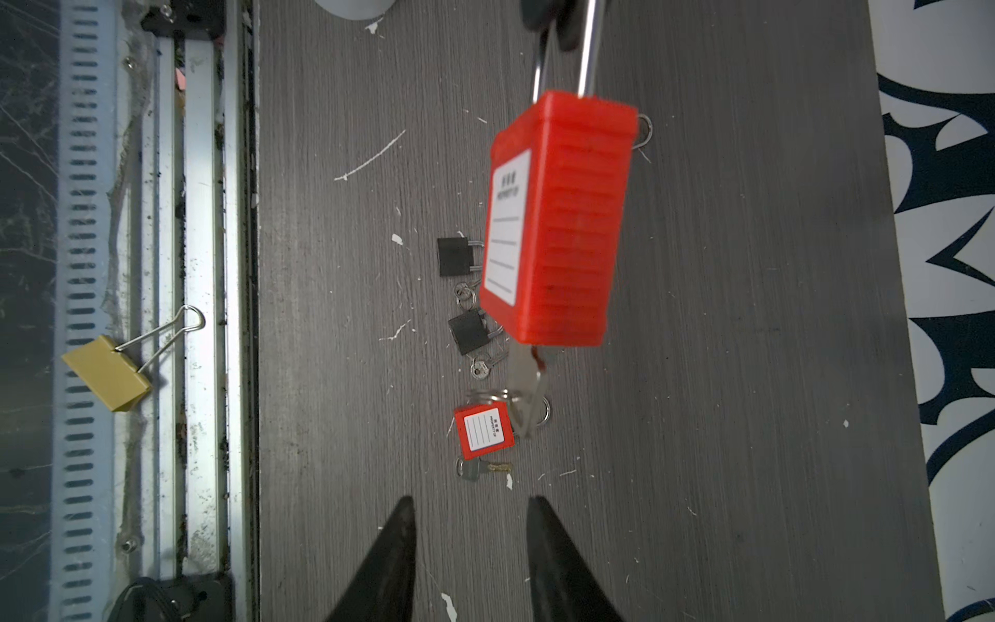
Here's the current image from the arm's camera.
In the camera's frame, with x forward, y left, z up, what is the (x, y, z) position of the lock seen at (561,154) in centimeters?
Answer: 6.5, -1.6, 2.8
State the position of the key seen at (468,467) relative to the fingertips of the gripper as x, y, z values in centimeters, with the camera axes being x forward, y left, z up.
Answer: 21.9, 0.5, -7.9
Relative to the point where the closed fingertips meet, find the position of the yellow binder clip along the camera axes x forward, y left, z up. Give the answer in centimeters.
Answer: 16.1, 27.4, 1.8
